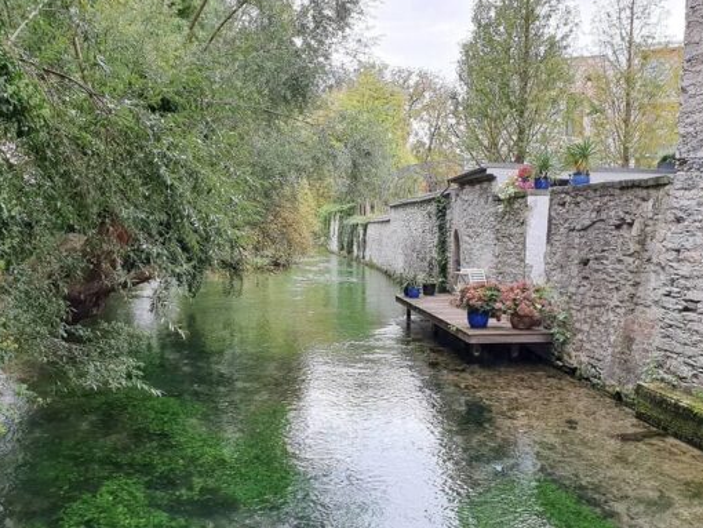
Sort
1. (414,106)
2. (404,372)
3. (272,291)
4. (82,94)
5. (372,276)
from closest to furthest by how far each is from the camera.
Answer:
(82,94)
(404,372)
(272,291)
(372,276)
(414,106)

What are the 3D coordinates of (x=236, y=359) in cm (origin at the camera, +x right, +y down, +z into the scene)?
(-162, 135, 881)

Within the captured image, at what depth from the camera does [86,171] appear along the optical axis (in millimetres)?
3852

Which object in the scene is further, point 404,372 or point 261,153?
point 261,153

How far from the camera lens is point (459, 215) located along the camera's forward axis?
1343 cm

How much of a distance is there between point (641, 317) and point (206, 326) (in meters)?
7.59

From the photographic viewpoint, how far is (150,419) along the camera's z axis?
20.0 feet

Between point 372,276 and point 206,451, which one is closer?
point 206,451

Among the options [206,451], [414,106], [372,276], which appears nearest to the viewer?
[206,451]

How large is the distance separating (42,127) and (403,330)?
28.4 ft

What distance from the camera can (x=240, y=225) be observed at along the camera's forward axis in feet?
25.4

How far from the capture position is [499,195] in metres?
10.3

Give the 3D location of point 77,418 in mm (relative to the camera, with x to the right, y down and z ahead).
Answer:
(-2639, 1495, 6060)

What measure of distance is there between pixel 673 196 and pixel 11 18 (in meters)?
5.50

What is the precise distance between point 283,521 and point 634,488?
2.54 m

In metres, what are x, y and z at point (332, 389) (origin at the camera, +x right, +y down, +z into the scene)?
(-0.22, 1.47, 7.28)

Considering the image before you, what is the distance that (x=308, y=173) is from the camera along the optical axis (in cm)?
1111

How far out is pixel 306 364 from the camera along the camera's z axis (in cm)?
853

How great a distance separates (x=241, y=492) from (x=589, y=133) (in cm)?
1574

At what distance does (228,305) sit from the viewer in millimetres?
13964

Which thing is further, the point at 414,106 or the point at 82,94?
the point at 414,106

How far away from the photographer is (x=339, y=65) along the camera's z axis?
11.0 meters

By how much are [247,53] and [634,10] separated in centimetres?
1094
